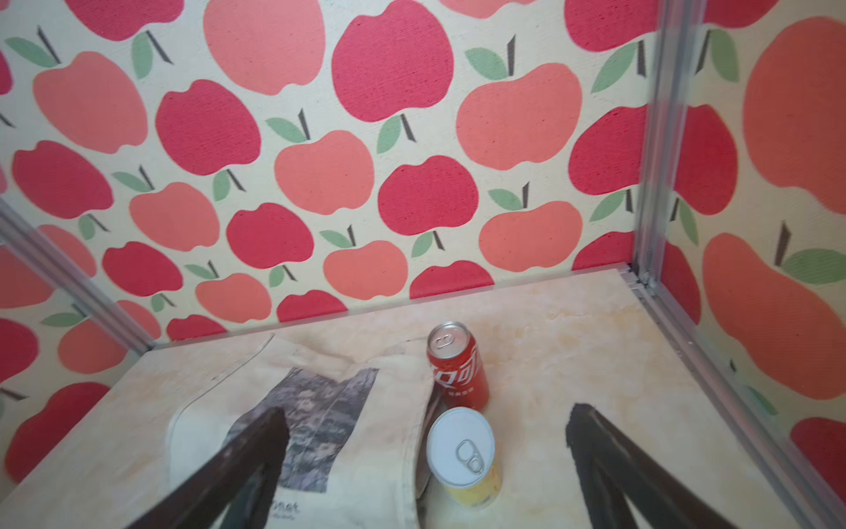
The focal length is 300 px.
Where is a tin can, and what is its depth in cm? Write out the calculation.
Pixel: (450, 349)
Opposite edges: (434, 374), (481, 361)
Apparent size = sqrt((481 - 434)^2 + (374 - 361)^2) = 49 px
Physical size: about 5.9 cm
Depth = focal length * physical size / apparent size = 300 * 5.9 / 49 = 36.1 cm
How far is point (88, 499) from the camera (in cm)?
47.0
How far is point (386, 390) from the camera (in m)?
0.405
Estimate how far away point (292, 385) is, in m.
0.442
